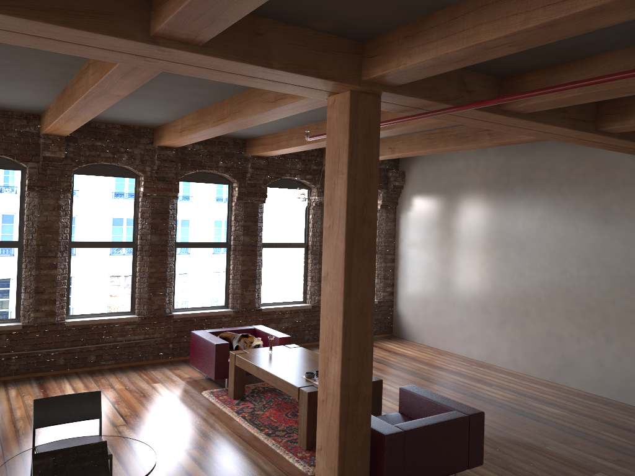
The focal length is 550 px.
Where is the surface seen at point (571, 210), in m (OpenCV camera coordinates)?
(3.46, -0.03, 7.49)

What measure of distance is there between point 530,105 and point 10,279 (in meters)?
6.53

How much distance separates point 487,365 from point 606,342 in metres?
1.90

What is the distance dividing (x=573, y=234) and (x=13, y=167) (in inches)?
294

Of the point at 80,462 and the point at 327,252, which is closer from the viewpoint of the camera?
the point at 80,462

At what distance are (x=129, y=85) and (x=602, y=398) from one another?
666 cm

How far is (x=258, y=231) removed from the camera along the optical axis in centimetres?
889

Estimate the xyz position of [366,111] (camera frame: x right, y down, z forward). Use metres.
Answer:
(0.36, -0.74, 4.01)

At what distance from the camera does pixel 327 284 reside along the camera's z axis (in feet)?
13.4

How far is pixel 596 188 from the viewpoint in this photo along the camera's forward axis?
23.7 feet

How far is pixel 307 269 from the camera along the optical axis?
957 cm

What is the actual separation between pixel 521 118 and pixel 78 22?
359 cm

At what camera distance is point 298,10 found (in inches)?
129

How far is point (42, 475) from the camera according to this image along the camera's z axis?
255 centimetres

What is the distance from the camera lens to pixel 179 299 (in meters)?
8.34

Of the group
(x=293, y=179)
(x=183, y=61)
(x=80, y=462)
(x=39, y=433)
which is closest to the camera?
(x=80, y=462)

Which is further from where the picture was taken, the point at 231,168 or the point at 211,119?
the point at 231,168

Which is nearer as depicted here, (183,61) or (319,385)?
(183,61)

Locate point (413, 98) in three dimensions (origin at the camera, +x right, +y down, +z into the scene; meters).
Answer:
(0.73, -0.86, 4.14)

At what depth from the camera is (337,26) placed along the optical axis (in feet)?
11.6

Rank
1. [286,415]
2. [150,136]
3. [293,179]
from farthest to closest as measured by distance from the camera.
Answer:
[293,179] → [150,136] → [286,415]

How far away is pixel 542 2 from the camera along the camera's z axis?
2640mm

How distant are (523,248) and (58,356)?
262 inches
